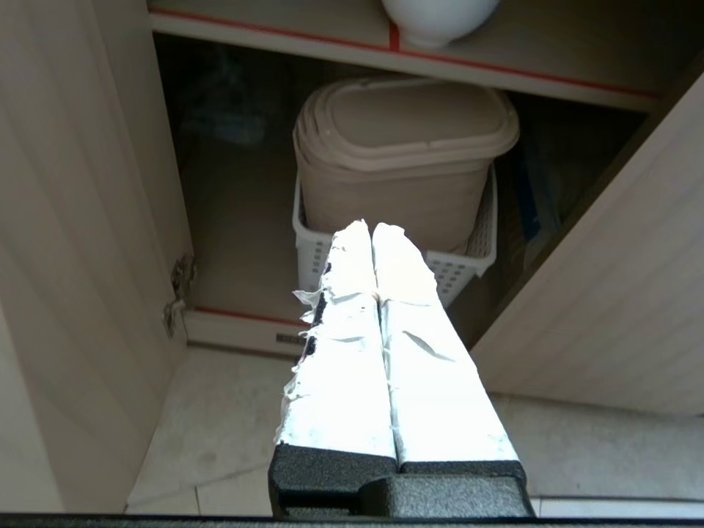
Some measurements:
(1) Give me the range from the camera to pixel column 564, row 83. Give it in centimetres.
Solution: 44.8 cm
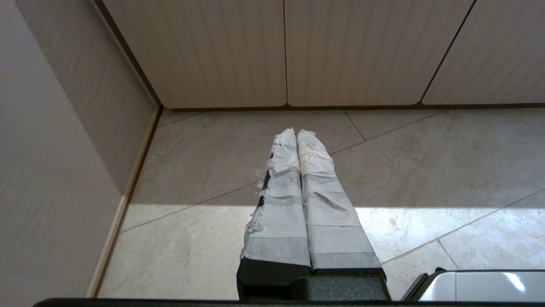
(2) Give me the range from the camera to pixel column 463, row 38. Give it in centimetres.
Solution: 67.2 cm
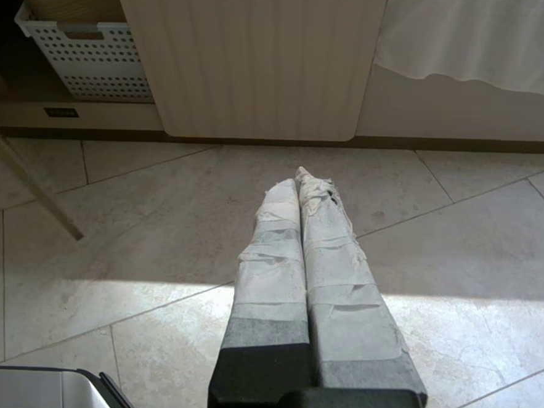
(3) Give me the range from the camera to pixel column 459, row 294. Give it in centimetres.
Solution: 73.6 cm
